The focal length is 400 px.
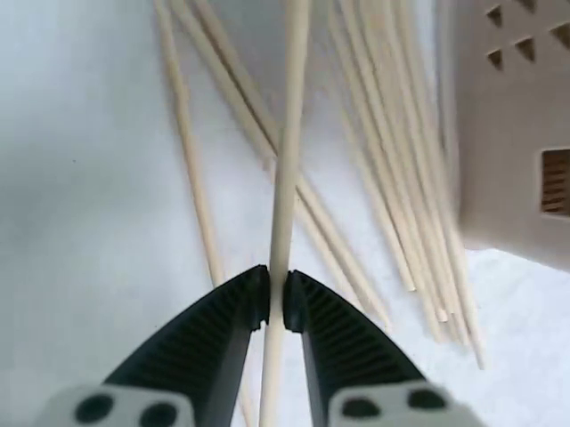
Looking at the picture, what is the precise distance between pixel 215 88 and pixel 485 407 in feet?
0.72

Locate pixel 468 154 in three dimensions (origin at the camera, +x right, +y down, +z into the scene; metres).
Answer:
(0.084, -0.028, 0.193)

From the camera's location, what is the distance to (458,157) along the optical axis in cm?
19.9

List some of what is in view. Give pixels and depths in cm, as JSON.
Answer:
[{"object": "basket wall", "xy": [512, 133], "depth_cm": 16.3}]

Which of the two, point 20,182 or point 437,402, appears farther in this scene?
point 20,182

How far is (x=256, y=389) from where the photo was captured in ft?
0.64

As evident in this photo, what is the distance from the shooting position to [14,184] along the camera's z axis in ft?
0.54

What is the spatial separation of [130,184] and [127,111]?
0.03 m

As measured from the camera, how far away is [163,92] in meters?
0.17

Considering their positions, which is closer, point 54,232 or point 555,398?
point 54,232

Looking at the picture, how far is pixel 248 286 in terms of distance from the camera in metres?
0.12

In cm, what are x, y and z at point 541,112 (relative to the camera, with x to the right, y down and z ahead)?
(9.0, -3.7, 14.6)

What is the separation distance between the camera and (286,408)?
20.2 cm

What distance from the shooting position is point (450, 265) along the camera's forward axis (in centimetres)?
20.8

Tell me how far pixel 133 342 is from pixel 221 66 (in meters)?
0.13

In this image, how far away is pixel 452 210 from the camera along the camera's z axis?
0.20 m

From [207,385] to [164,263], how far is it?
0.354 feet
